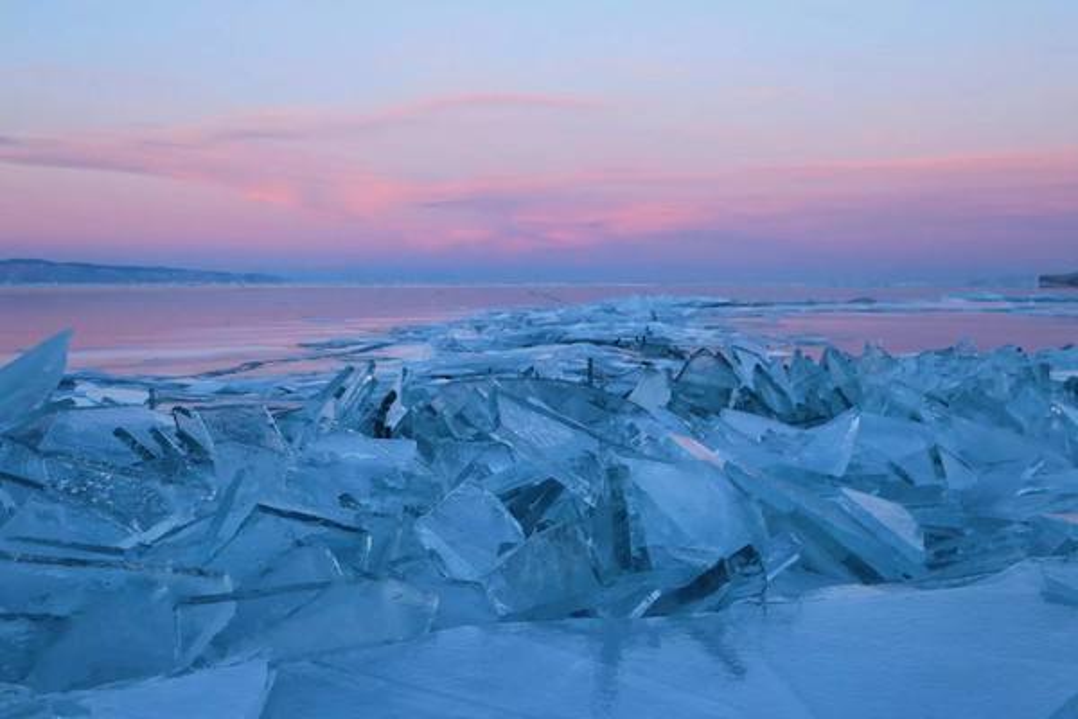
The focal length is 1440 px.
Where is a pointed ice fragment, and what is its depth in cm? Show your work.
Position in the image: (469, 532)
Endpoints: (419, 538), (520, 527)
Apparent size = √((520 − 419)² + (538 − 527)²) = 102 px
Real size ≈ 27.3 cm
Distance from the camera = focal length × real size ÷ apparent size = 1440 × 27.3 ÷ 102 = 385.4 cm
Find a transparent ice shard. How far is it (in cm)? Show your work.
Position in the image: (320, 617)
Endpoints: (184, 610), (435, 610)
Apparent size = 435 − 184 = 251 px
Real size ≈ 57.4 cm
Distance from the camera = focal length × real size ÷ apparent size = 1440 × 57.4 ÷ 251 = 329.3 cm
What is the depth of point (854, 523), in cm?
400.0
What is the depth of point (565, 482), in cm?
418.1
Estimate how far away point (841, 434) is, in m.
4.780
